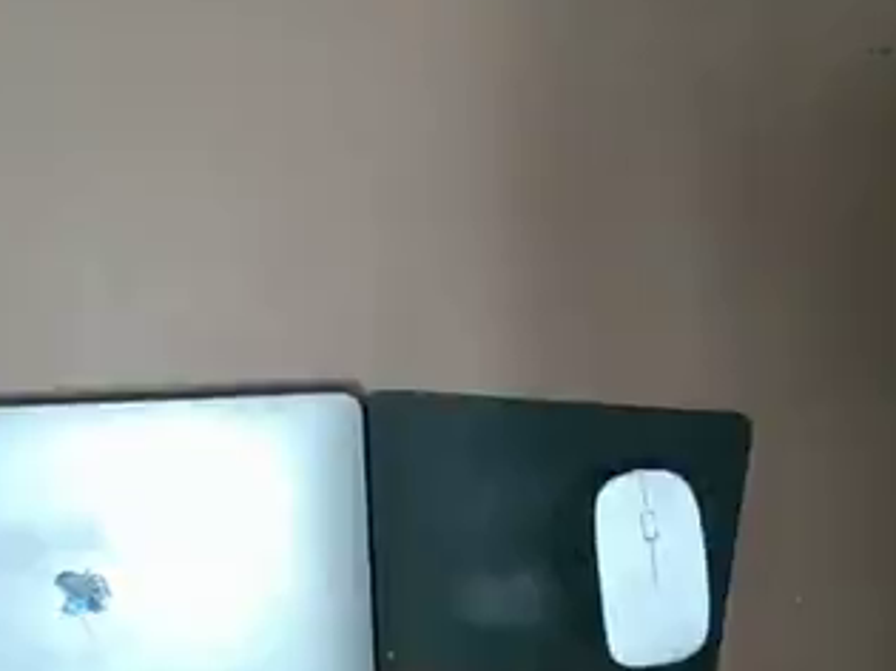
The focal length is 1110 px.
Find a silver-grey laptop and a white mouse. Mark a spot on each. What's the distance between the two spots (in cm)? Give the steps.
Silver-grey laptop: at (98, 581), depth ≈ 59.5 cm
White mouse: at (649, 518), depth ≈ 58.2 cm
Difference across the image ≈ 29.7 cm
Depth difference = 59.5 - 58.2 = 1.3 cm
Total distance = √(difference across the image² + depth difference²) = √(29.7² + 1.3²) = 29.7 cm
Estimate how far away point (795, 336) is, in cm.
58.4
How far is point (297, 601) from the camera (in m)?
0.601
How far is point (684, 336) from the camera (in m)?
0.582
